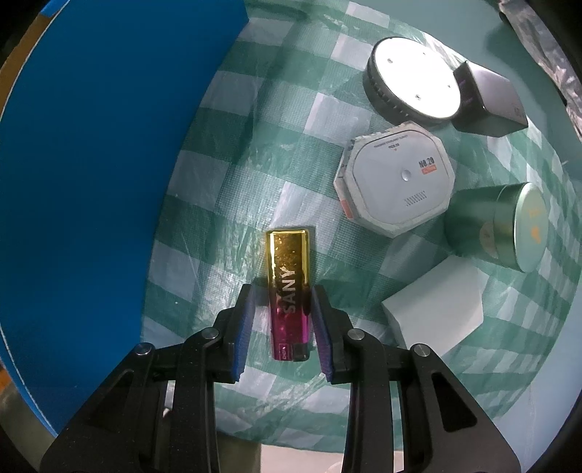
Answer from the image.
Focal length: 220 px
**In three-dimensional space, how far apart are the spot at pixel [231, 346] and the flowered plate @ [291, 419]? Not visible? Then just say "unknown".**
unknown

**Give the pixel coordinates of a gold-and-pink lighter. Not visible? Then just say "unknown".**
[291, 291]

**the depth at the round black-rimmed disc? Not visible? Then just say "unknown".**
7.6 cm

**Need depth of the spot at pixel [306, 332] from the camera.**
12.1 cm

